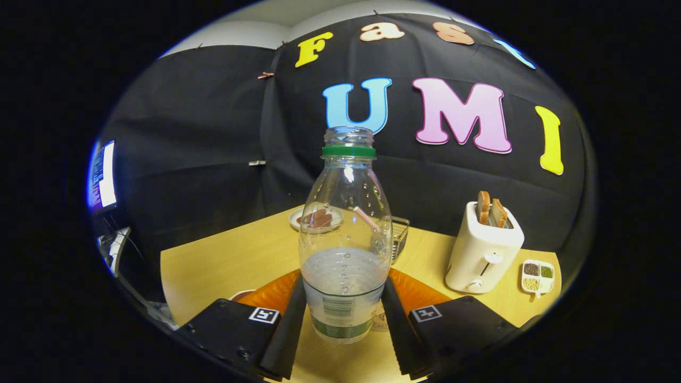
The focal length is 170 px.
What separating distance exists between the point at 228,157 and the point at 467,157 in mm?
1138

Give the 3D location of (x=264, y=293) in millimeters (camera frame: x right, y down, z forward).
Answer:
(-54, 74, 91)

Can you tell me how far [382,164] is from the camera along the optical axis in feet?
2.042

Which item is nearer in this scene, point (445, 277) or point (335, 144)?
point (335, 144)

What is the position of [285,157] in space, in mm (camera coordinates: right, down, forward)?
(-349, -272, 951)

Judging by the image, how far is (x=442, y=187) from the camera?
511 mm

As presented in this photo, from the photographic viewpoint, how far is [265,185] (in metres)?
1.035

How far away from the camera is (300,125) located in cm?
81.9

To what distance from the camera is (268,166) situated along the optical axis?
1.006 meters

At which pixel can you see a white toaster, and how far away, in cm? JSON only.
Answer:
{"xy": [481, 250], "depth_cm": 19.5}

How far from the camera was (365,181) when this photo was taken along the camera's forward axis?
0.096 meters

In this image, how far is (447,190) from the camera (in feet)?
1.655

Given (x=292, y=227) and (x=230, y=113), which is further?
(x=230, y=113)

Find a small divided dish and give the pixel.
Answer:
(538, 276)

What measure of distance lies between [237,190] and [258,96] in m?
0.723

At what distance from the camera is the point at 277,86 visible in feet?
2.773

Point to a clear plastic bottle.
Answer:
[345, 234]

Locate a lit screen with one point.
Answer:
(102,175)

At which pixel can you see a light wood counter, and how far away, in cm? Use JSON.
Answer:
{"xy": [223, 266], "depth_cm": 33.8}

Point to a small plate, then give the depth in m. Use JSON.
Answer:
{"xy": [293, 221], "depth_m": 0.609}

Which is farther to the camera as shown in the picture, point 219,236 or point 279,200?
point 279,200

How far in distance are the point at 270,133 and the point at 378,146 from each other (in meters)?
0.724

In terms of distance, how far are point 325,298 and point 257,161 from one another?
1087 millimetres
